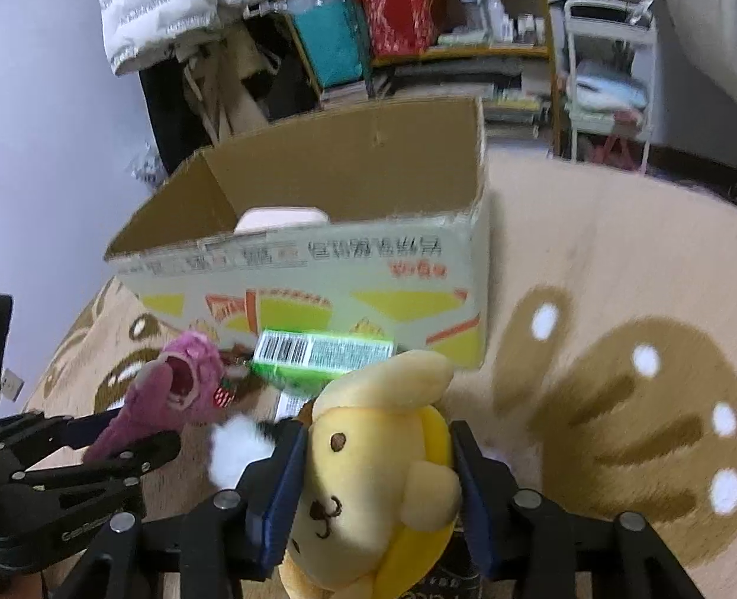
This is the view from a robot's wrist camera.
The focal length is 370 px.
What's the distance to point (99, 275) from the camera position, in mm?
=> 1027 mm.
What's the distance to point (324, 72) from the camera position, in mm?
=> 889 mm.
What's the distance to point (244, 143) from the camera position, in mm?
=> 278 mm.
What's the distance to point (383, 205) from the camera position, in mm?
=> 302 mm.
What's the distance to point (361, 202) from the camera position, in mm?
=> 305 mm.
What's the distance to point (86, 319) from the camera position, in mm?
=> 430 mm.
